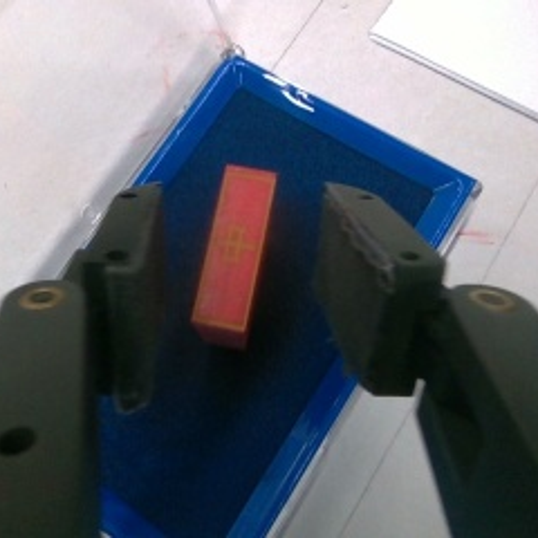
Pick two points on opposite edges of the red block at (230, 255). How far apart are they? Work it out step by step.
Real size: about 1.2 cm
Opposite edges: (205, 250), (262, 262)
Size in pixels = sqrt((262 - 205)^2 + (262 - 250)^2) = 58 px
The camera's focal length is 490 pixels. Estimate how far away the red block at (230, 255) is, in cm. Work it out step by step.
Depth = focal length * real size / size in pixels = 490 * 1.2 / 58 = 10.1 cm
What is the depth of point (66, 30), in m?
0.18
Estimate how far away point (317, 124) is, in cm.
14.3
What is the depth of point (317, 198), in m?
0.14
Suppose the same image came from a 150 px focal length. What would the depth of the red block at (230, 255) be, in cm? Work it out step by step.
Depth = focal length * real size / size in pixels = 150 * 1.2 / 58 = 3.1 cm
